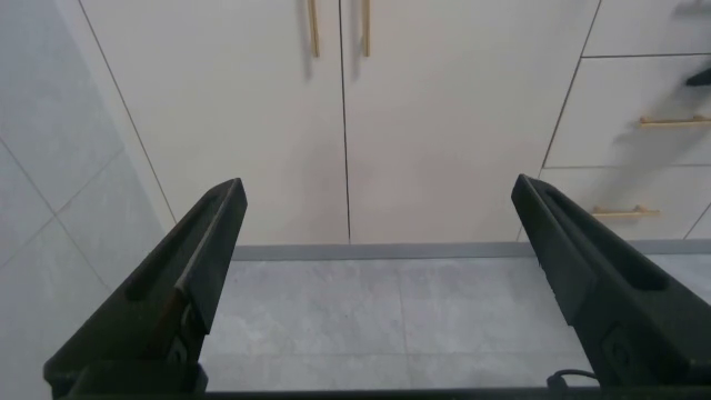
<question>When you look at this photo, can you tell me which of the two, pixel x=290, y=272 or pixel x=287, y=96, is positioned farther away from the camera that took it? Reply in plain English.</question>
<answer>Pixel x=290, y=272, by depth.</answer>
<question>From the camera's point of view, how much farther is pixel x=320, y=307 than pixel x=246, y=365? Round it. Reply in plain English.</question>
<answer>Roughly 5 inches farther from the camera.</answer>
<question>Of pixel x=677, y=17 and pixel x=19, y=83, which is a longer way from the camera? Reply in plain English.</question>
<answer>Pixel x=677, y=17, by depth.</answer>
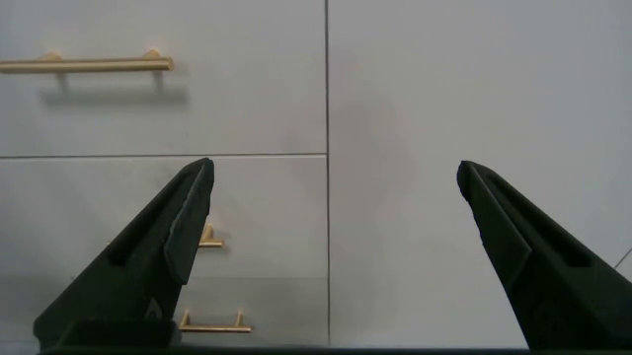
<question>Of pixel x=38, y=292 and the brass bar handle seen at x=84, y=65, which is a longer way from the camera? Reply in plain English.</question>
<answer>Pixel x=38, y=292, by depth.</answer>
